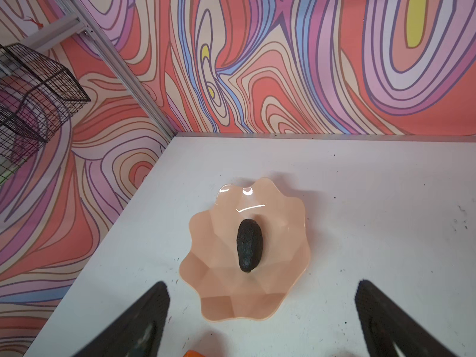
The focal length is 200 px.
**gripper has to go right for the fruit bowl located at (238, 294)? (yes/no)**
no

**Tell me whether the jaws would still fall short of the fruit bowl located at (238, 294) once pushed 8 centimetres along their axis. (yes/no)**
yes

